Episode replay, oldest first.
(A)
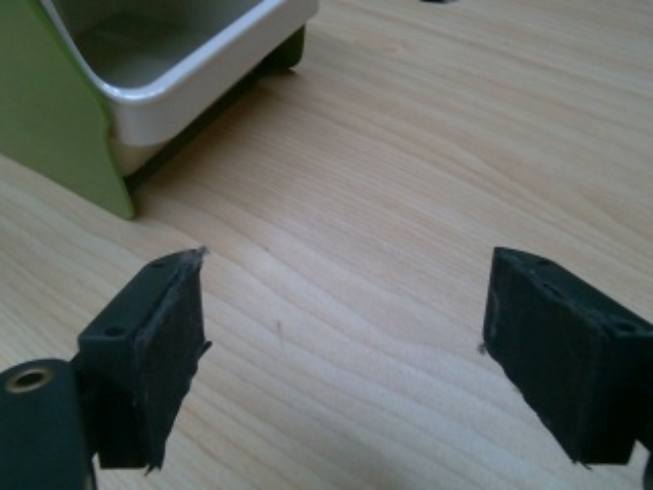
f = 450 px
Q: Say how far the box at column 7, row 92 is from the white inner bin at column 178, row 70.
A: about 3.0 inches
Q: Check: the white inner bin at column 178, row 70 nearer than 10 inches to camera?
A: yes
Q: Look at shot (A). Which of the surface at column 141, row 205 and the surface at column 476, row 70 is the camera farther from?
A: the surface at column 476, row 70
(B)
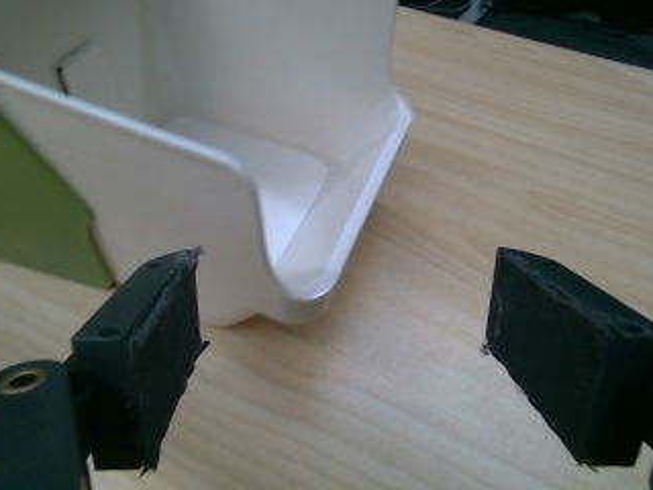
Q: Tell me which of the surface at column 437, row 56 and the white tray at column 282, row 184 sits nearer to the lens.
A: the white tray at column 282, row 184
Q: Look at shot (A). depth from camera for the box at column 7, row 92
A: about 6.6 inches
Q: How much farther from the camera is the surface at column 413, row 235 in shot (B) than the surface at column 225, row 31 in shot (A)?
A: 3.4 inches
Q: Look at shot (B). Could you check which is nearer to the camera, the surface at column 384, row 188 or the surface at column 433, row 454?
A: the surface at column 433, row 454
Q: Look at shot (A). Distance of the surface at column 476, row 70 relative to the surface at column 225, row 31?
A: about 6.8 inches
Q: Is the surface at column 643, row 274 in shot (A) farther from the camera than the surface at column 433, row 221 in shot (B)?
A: no
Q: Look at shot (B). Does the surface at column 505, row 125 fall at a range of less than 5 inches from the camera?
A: no
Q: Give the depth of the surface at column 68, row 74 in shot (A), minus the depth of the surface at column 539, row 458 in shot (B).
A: -1.7 inches
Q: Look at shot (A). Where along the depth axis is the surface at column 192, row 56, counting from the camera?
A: about 6.1 inches
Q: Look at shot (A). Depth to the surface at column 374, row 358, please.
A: about 6.3 inches
